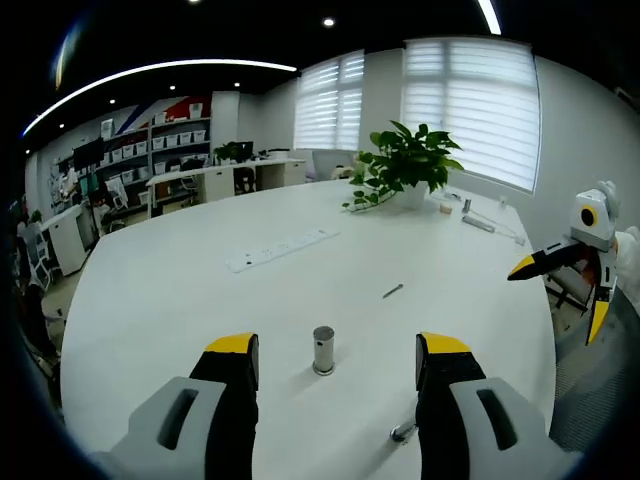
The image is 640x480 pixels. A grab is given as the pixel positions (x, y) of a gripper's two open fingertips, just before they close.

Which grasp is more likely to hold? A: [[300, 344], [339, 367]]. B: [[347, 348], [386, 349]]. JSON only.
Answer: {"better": "A", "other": "misses"}

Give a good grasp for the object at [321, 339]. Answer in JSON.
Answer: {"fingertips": [[303, 351], [343, 352]]}

